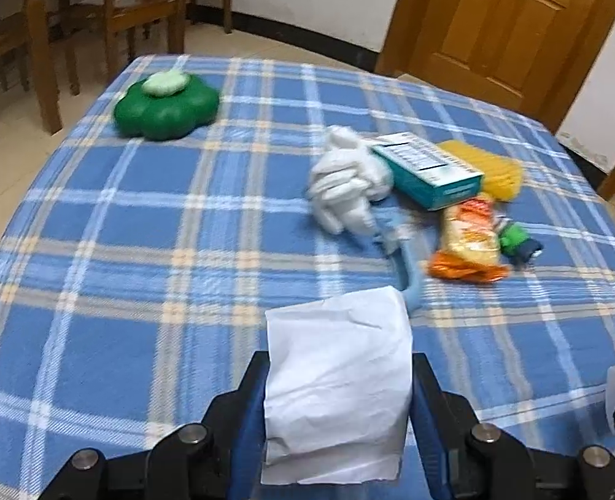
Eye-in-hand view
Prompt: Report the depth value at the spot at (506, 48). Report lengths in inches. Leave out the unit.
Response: 61.2

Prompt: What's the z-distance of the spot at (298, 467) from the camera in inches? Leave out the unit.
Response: 3.9

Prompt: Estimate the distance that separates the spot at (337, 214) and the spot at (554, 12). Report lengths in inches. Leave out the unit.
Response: 76.8

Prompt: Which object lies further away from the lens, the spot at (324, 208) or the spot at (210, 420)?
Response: spot at (324, 208)

